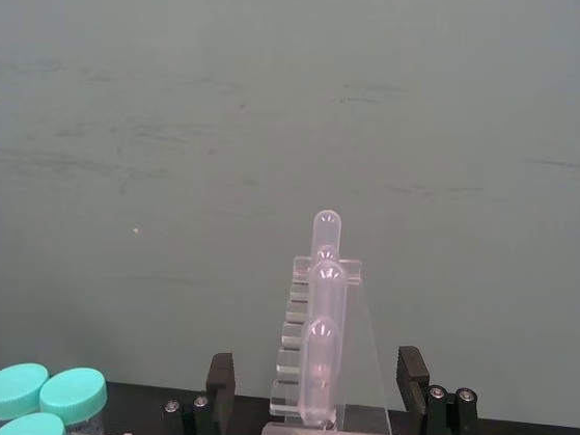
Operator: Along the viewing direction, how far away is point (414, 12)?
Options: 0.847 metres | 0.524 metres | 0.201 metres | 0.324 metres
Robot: 0.524 metres
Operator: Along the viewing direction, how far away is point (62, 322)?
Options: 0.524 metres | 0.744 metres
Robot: 0.744 metres
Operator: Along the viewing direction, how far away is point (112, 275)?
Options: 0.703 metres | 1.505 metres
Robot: 0.703 metres
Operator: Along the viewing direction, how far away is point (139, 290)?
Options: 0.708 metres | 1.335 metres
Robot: 0.708 metres
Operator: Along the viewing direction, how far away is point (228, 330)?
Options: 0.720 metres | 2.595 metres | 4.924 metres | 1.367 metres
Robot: 0.720 metres
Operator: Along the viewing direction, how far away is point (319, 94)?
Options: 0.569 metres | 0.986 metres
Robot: 0.569 metres
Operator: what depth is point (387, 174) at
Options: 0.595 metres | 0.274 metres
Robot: 0.595 metres
